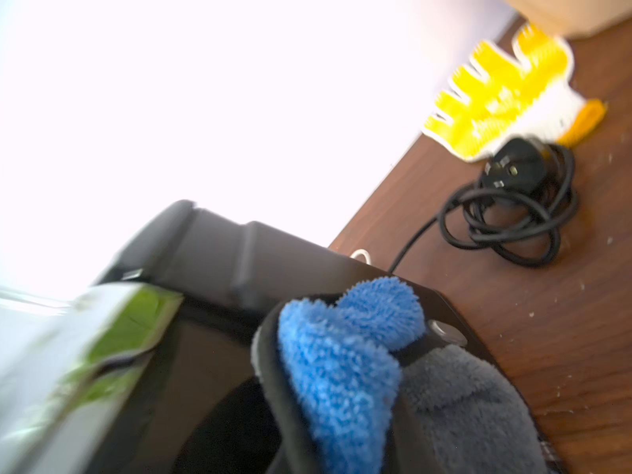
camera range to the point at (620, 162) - 15.1 centimeters.
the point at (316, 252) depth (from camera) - 18.3 centimeters.
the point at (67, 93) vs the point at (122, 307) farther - The point at (67, 93).
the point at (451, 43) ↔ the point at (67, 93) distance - 52.5 centimeters.
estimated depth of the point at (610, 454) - 12.0 centimeters.
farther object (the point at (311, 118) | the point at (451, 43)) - The point at (311, 118).
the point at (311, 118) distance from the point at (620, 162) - 35.6 centimeters.
